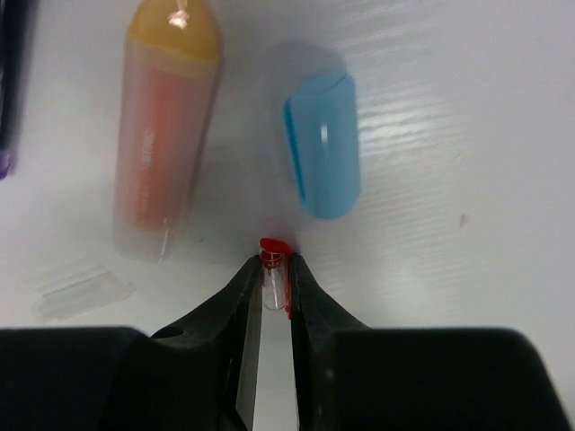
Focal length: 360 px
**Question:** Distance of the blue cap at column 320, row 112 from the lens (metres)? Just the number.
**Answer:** 0.094

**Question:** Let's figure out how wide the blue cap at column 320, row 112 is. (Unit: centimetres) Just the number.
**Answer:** 2.0

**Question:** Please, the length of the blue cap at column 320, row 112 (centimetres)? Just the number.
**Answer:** 4.1

